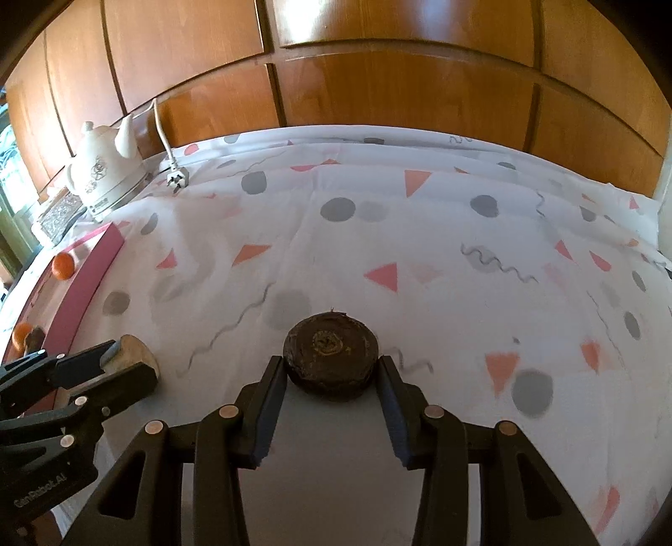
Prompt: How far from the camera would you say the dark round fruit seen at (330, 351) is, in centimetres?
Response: 10.8 centimetres

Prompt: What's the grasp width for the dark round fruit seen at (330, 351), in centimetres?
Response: 4.1 centimetres

